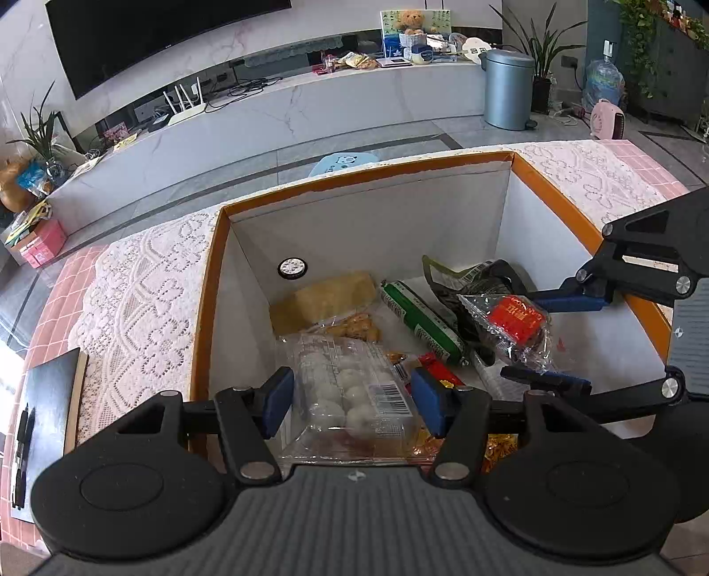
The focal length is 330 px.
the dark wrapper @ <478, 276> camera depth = 23.5 centimetres.
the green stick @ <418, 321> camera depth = 23.0 centimetres.
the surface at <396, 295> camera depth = 24.6 centimetres.
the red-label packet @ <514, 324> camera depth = 15.4 centimetres.
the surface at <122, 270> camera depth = 36.3 centimetres.
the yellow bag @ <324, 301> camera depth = 25.1 centimetres.
